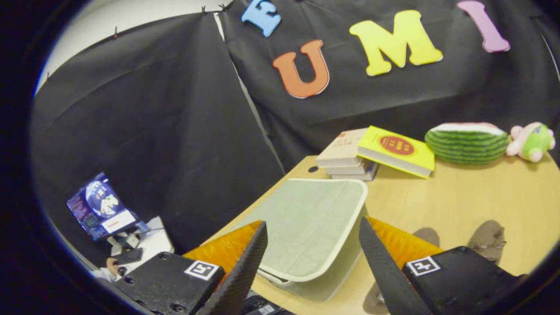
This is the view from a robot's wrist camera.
From the camera's viewpoint, the farther of pixel x=455, y=126 and pixel x=432, y=106 is pixel x=432, y=106.
The books at x=374, y=155 appears at a camera distance of 55.4 cm.
The camera sees the watermelon toy at x=467, y=143 at a depth of 35.9 cm.
Taking pixel x=437, y=63 as the reference, pixel x=259, y=97 is farther away by 69.4 cm.
Given pixel x=397, y=171 and pixel x=470, y=183, the farther one from the lens is pixel x=397, y=171.
distance from the watermelon toy at x=467, y=143 to the books at x=374, y=155 is roughly 31.5 cm
